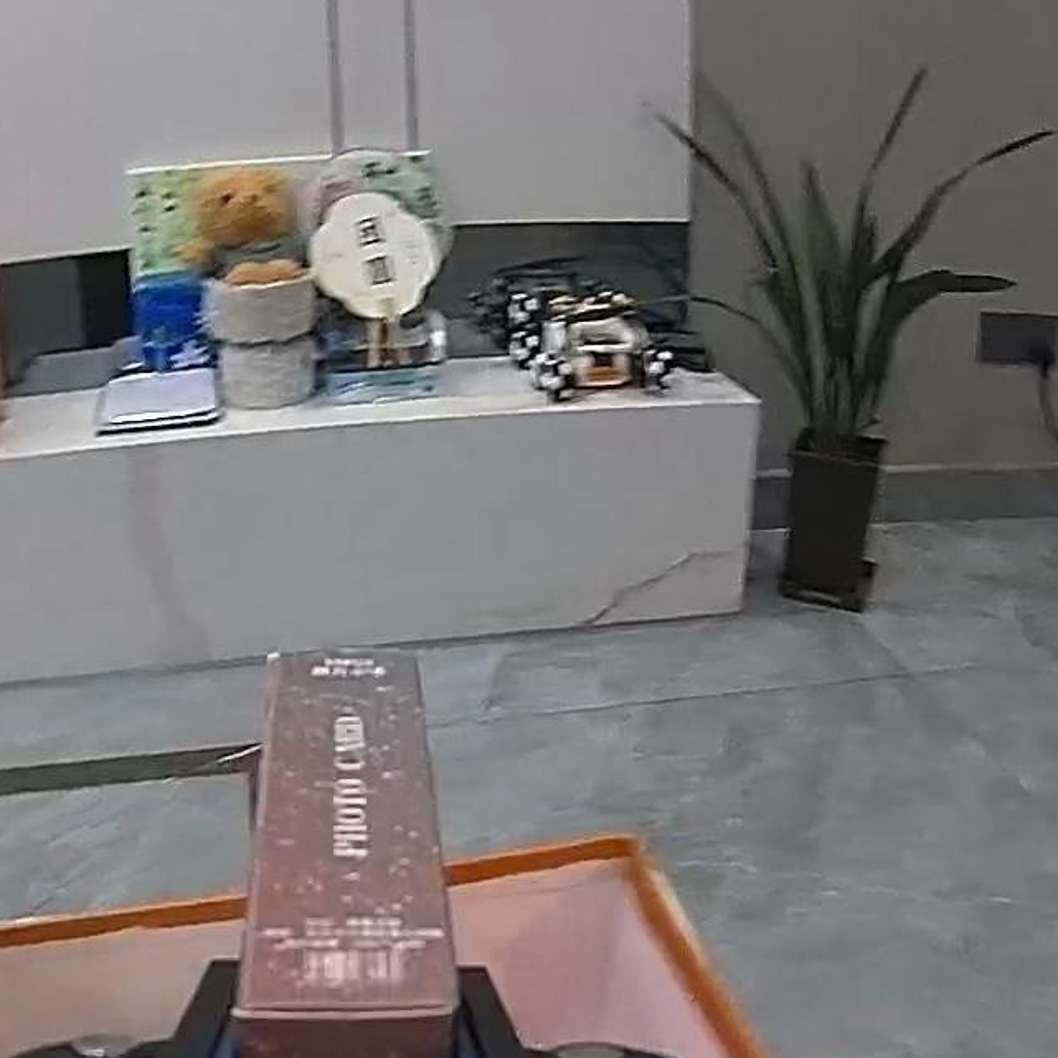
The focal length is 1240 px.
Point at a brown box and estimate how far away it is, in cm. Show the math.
Pixel: (350, 948)
Endpoints: (240, 986), (456, 986)
Apparent size = 456 - 240 = 216 px
Actual size ≈ 2.0 cm
Distance = focal length * actual size / apparent size = 1240 * 2.0 / 216 = 11.5 cm
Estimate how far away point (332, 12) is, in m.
1.438
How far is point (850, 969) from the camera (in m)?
1.046
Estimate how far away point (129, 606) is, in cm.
152.9
